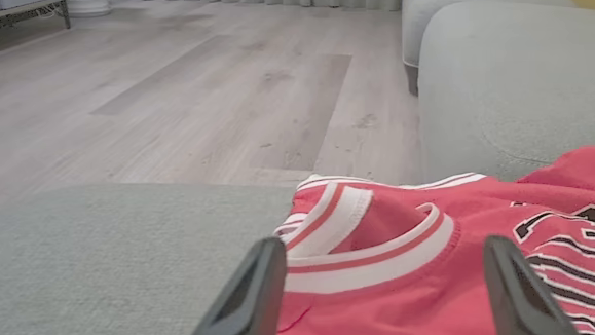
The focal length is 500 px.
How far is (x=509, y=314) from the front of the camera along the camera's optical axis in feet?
0.27

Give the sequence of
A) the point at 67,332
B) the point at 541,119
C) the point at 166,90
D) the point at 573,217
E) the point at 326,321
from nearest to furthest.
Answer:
the point at 326,321
the point at 67,332
the point at 573,217
the point at 541,119
the point at 166,90

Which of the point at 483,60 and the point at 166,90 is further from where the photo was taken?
the point at 166,90

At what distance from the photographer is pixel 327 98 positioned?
1.76 m

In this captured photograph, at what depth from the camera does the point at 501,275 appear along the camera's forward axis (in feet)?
0.29

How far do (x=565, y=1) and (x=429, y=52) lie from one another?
76.7 centimetres

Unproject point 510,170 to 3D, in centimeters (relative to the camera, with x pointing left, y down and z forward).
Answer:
(-23.0, 0.1, 52.0)

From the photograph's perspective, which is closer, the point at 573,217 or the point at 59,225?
the point at 573,217

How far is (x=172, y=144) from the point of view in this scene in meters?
1.41

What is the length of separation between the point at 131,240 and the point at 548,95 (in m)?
0.53

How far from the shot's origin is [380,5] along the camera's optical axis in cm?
349.6

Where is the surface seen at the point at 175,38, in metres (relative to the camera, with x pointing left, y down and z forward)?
(0.571, -0.611, 2.586)

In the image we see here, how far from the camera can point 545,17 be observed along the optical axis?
1.09 meters

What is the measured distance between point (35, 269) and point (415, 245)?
21.6cm

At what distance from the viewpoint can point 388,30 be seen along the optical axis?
2857mm

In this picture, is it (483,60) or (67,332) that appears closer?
(67,332)

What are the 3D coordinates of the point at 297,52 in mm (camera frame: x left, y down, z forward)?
(-8, -512, 2340)

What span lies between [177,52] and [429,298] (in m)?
2.24

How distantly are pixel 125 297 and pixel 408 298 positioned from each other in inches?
5.71

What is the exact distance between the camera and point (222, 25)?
2.89m

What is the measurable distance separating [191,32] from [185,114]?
1241mm

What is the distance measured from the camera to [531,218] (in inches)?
11.18

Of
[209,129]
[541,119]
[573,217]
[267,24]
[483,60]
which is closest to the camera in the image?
[573,217]
